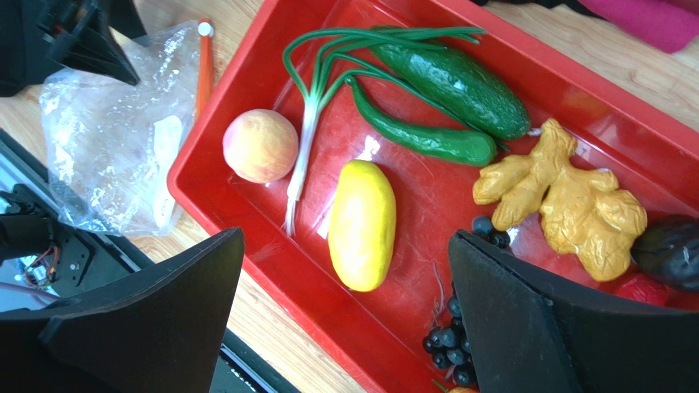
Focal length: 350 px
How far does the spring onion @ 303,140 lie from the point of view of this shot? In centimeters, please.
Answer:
It's roughly 37.3 cm from the lens.
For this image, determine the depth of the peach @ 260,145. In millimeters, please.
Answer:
About 332 mm from the camera.
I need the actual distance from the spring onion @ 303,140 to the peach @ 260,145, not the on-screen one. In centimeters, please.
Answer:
My estimate is 5.6 cm.
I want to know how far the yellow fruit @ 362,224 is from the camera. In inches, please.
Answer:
Its depth is about 12.2 in.
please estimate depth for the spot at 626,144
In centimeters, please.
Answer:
The spot at 626,144 sits about 25.9 cm away.
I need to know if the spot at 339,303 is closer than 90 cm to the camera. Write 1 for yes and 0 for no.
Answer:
1
